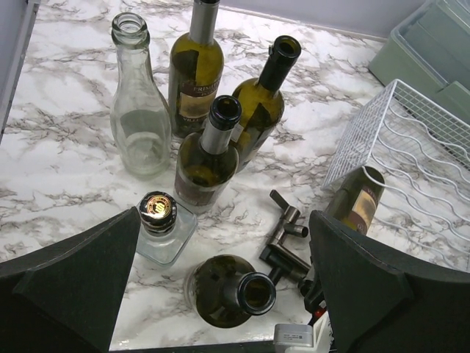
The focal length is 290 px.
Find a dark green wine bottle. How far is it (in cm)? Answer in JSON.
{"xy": [228, 293], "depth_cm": 23.6}
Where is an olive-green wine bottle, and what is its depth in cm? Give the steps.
Location: (196, 56)
Edge pixels: (169, 67), (221, 70)
Size in the image = √((221 − 169)² + (70 − 67)²) = 52 px
Real size ≈ 7.1 cm
Distance from the camera = focal length × real size / size in the image = 290 × 7.1 / 52 = 39.6 cm
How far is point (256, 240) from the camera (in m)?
0.518
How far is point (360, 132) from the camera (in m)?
0.539
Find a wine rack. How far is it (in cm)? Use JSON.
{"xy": [402, 135], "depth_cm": 68.0}
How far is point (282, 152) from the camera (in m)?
0.591
